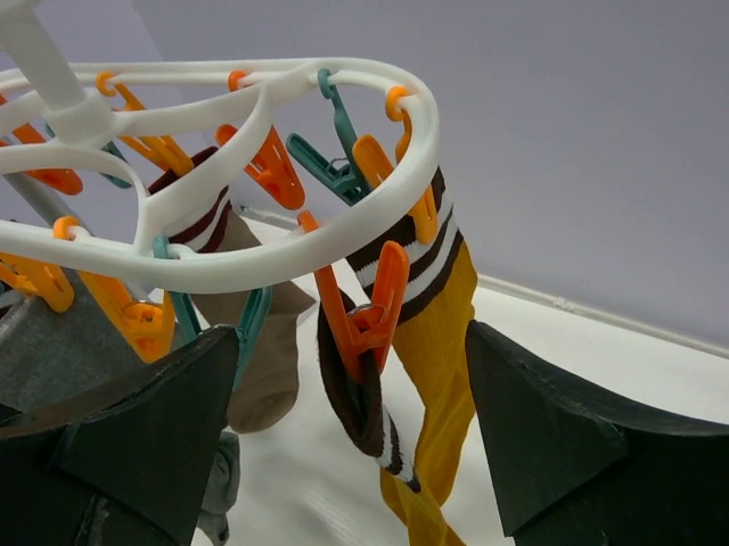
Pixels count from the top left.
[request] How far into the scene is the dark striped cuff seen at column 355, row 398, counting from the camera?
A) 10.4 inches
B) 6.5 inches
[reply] B)
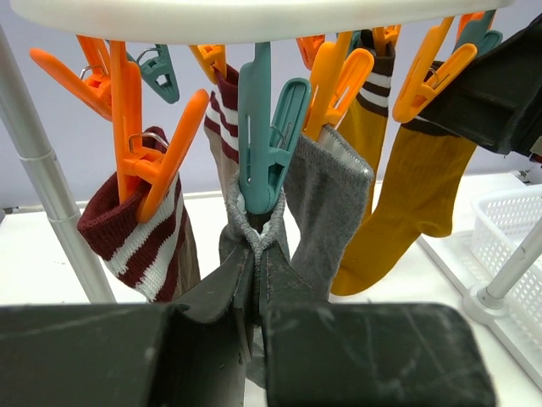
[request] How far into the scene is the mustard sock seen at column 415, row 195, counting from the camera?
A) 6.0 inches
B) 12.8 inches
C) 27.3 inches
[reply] B)
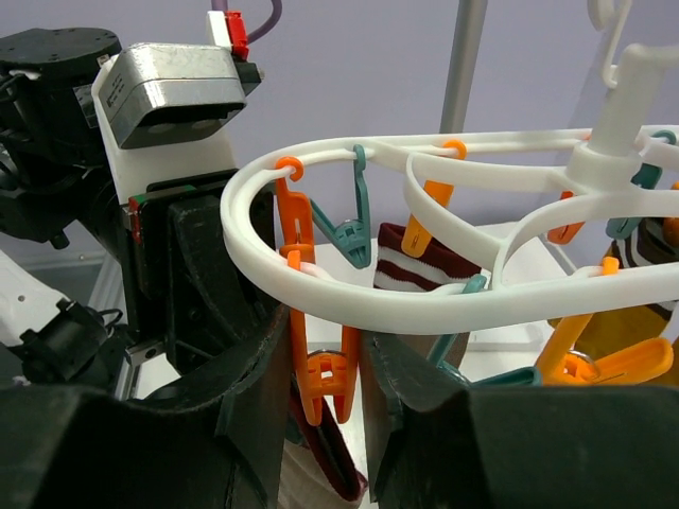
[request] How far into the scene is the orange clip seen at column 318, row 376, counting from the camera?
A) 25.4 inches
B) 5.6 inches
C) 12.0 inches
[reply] B)
